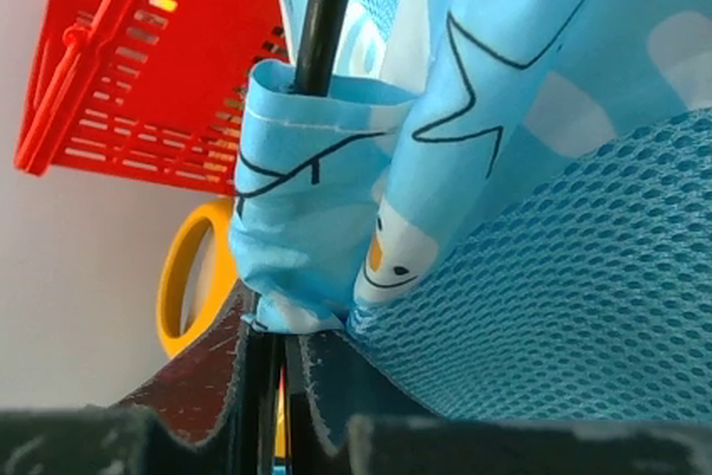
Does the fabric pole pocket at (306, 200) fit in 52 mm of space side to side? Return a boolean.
true
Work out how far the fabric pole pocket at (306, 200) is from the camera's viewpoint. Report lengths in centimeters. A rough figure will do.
About 10 cm.
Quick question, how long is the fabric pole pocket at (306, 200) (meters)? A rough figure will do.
Roughly 0.04 m.
